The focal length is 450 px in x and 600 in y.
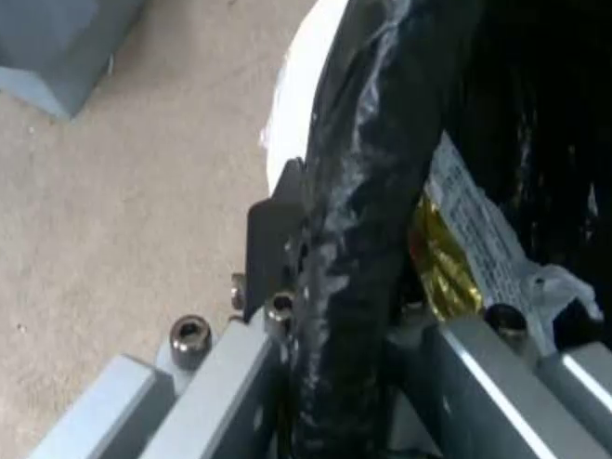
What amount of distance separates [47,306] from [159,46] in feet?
0.940

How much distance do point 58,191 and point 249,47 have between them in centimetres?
27.7

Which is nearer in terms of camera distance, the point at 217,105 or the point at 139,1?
the point at 217,105

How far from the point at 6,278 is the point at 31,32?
231 mm

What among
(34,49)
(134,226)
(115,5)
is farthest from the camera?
(115,5)

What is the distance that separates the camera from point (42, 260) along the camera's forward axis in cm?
50.9

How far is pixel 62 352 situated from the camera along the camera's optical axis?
467 millimetres

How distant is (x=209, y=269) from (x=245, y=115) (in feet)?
0.481

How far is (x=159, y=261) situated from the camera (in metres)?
0.484

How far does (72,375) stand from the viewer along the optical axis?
45.7cm

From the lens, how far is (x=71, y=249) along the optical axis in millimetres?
507

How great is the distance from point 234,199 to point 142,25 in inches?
10.51

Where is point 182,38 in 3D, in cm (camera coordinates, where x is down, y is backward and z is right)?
(-19.2, -58.6, -16.5)

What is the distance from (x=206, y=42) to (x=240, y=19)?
0.051 m

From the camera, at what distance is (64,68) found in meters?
0.520

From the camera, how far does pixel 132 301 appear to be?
1.554ft

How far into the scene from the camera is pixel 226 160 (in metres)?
0.512

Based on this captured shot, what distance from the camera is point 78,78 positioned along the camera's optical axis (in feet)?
1.801

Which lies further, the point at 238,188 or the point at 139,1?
the point at 139,1

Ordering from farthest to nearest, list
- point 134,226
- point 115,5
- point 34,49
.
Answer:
1. point 115,5
2. point 134,226
3. point 34,49

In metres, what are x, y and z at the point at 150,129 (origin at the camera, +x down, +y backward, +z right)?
(-0.093, -0.544, -0.193)

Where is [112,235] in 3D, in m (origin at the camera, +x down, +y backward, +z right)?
(0.006, -0.503, -0.223)
